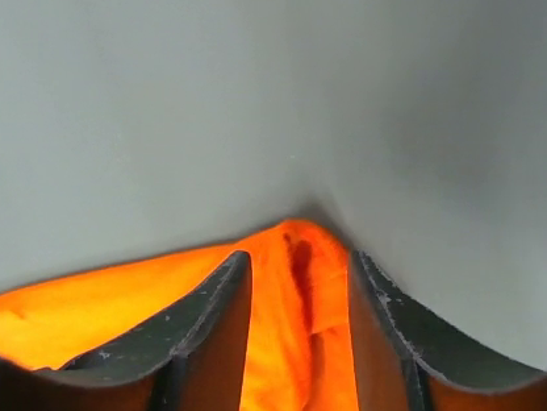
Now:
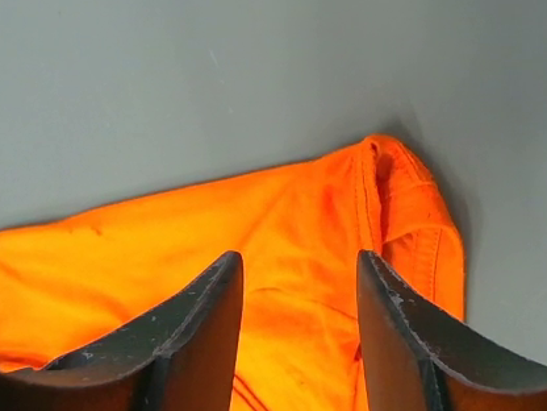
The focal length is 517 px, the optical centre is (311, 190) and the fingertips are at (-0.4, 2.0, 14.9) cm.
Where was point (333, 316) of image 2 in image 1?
[261, 409]
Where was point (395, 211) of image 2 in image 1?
[317, 302]
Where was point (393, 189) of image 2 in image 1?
[314, 278]
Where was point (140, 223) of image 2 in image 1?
[59, 306]
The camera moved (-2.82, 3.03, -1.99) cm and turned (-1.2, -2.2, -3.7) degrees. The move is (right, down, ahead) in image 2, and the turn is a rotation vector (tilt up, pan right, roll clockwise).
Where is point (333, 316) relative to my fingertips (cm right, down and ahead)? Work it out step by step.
Match in image 1: (261, 409)
Lens distortion: small
With the camera's turn undone = (261, 409) rotated by (1.2, 2.2, 3.7) degrees = (268, 393)
Disparity in y = 393 - 316 = 77 px
Pixels from centre = 393 - 190 = 203 px
Depth = (focal length × move down - pixels from centre × move ahead) / disparity = (517 × 3.03 - 203 × (-1.99)) / 77 = (1566.51 - (-403.97)) / 77 = 1970.48 / 77 = 25.6 cm
Right of the camera = (x - centre x) × depth / focal length = (333 - 311) × 25.6 / 517 = 1.1 cm
Down from the camera = (y - centre y) × depth / focal length = (316 - 190) × 25.6 / 517 = 6.2 cm
From the fingertips = (right, down, depth) - fingertips = (1.1, 6.2, 25.6) - (-0.4, 2.0, 14.9) = (1.5, 4.2, 10.7) cm
Between the fingers? no
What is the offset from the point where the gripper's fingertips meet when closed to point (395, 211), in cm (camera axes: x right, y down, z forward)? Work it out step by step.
Match in image 1: (317, 302)
Lens distortion: small
With the camera's turn undone = (317, 302) rotated by (1.2, 2.2, 3.7) degrees = (330, 292)
Disparity in y = 292 - 211 = 81 px
Pixels from centre = 292 - 190 = 102 px
Depth = (focal length × move down - pixels from centre × move ahead) / disparity = (517 × 3.03 - 102 × (-1.99)) / 81 = (1566.51 - (-202.98)) / 81 = 1769.49 / 81 = 21.8 cm
Right of the camera = (x - centre x) × depth / focal length = (395 - 311) × 21.8 / 517 = 3.5 cm
Down from the camera = (y - centre y) × depth / focal length = (211 - 190) × 21.8 / 517 = 0.9 cm
From the fingertips = (right, down, depth) - fingertips = (3.5, 0.9, 21.8) - (-0.4, 2.0, 14.9) = (3.9, -1.1, 6.9) cm
Between the fingers? no
